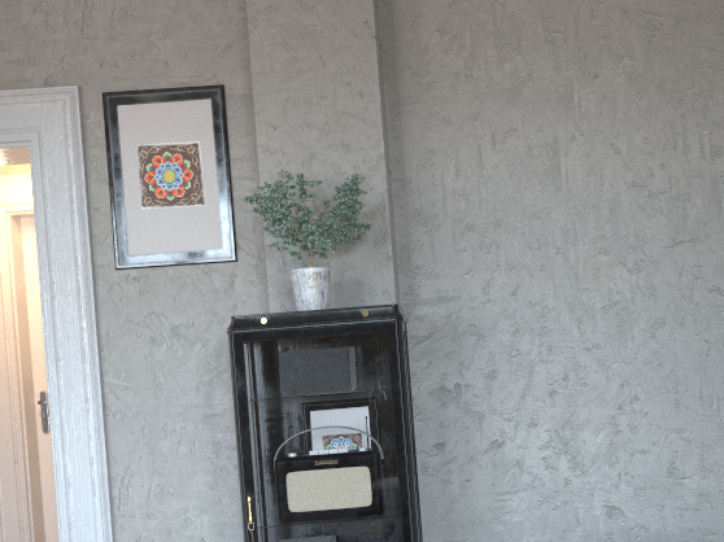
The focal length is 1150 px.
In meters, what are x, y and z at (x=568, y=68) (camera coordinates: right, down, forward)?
(0.80, -0.79, 4.44)

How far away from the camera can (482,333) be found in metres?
4.40

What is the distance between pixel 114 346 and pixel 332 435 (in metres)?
1.13

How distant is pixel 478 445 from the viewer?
14.4 ft

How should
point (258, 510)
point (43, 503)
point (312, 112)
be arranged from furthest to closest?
point (43, 503), point (312, 112), point (258, 510)

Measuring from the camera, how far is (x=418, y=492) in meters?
4.05

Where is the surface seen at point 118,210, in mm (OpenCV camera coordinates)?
(-911, -224, 4549)

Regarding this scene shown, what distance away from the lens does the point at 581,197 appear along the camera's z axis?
4.41m

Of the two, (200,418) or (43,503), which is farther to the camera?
(43,503)

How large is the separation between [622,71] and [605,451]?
1476mm

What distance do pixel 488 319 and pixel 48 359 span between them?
1670 millimetres

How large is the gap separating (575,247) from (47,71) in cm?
211

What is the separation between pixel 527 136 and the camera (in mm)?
4440

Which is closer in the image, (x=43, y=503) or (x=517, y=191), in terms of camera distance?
(x=517, y=191)

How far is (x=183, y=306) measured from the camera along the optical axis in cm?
451

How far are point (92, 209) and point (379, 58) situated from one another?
1.23 metres

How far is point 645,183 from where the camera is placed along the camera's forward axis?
14.4ft

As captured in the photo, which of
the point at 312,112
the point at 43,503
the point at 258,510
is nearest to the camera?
the point at 258,510

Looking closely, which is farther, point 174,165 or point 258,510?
point 174,165

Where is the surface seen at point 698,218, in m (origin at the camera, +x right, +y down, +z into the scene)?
(1.30, -0.21, 4.36)

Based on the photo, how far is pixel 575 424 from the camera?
435 centimetres

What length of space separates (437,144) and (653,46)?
92 centimetres

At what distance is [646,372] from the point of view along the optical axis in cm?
434
